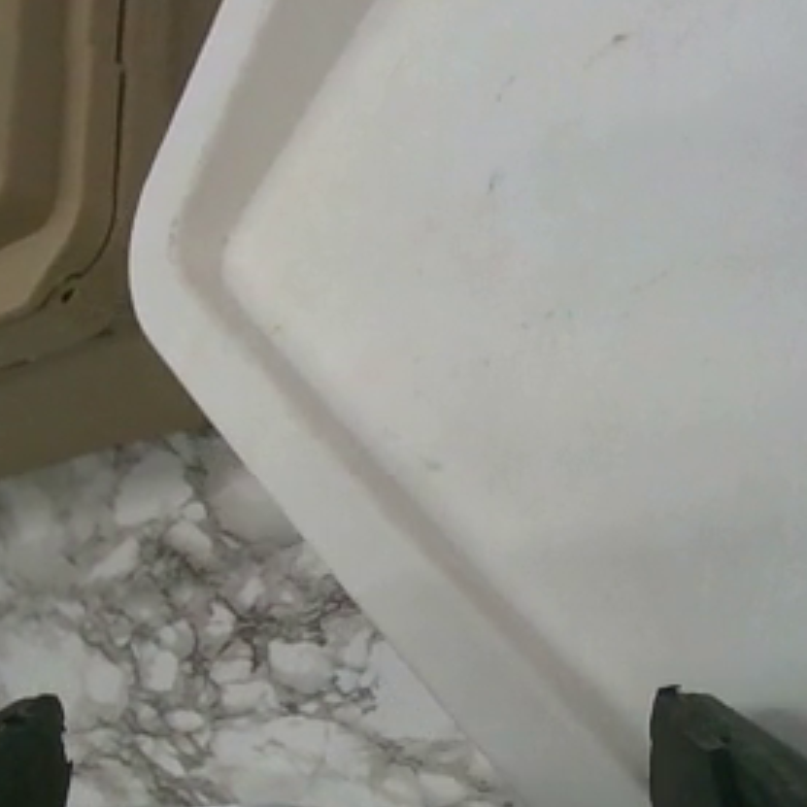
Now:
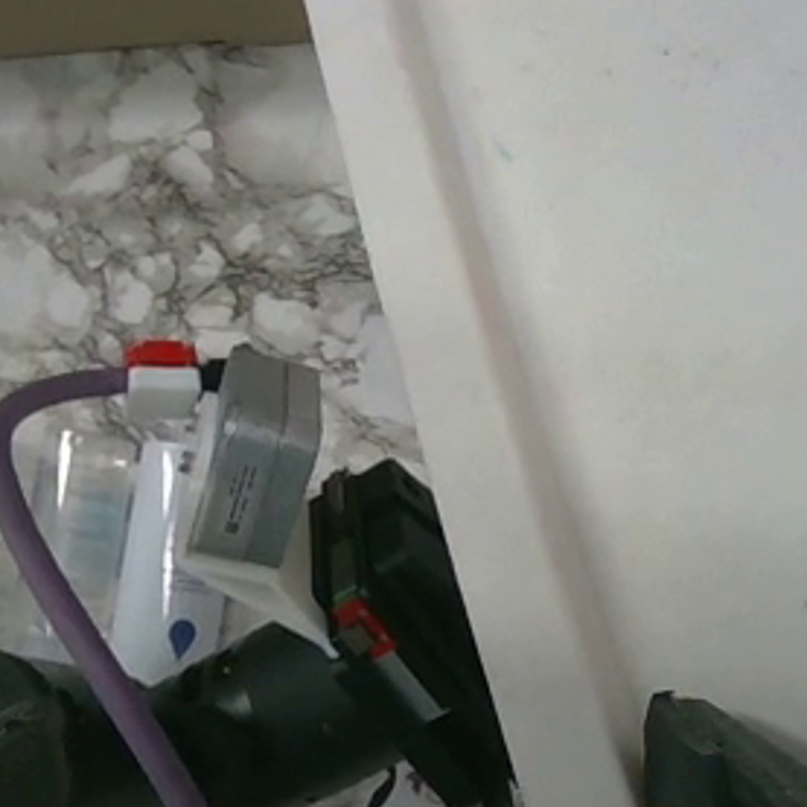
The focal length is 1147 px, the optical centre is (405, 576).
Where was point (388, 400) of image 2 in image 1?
[409, 720]
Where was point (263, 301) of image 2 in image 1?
[277, 648]
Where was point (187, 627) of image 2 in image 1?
out of view
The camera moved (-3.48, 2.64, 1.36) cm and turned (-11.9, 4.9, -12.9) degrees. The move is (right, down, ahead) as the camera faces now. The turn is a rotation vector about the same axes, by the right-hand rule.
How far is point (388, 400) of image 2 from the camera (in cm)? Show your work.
Same point in image 1: (409, 720)
Lens distortion: small
Without the rotation = (409, 720) rotated by (11.9, -4.9, 12.9) degrees = (306, 469)
Parallax in x = 306 − 388 = -82 px
Pixels from centre = 306 − 405 = -99 px
Depth = (focal length × move right − pixels from centre × move ahead) ÷ parallax = (1147 × (-3.48) − (-99) × 1.36) ÷ (-82) = (-3991.56 − (-134.64)) ÷ (-82) = -3856.92 ÷ (-82) = 47.0 cm
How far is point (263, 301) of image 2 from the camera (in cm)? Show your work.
Same point in image 1: (277, 648)
Lens distortion: small
Without the rotation = (277, 648) rotated by (11.9, -4.9, 12.9) degrees = (189, 367)
Parallax in x = 189 − 263 = -74 px
Pixels from centre = 189 − 405 = -216 px
Depth = (focal length × move right − pixels from centre × move ahead) ÷ parallax = (1147 × (-3.48) − (-216) × 1.36) ÷ (-74) = (-3991.56 − (-293.76)) ÷ (-74) = -3697.8 ÷ (-74) = 50.0 cm
